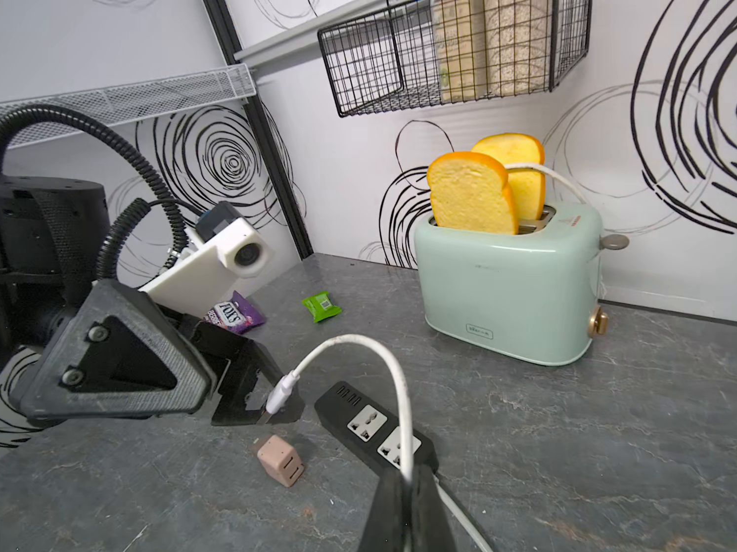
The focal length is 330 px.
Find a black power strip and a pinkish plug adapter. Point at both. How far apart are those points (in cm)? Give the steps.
Black power strip: at (376, 431), depth ≈ 35.7 cm
Pinkish plug adapter: at (280, 460), depth ≈ 34.1 cm
Difference in the image plane ≈ 10.0 cm
Depth difference = 35.7 − 34.1 = 1.6 cm
Total distance = √(difference in the image plane² + depth difference²) = √(10.0² + 1.6²) = 10.1 cm
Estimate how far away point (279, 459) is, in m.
0.342
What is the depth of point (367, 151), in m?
0.657
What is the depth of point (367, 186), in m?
0.702
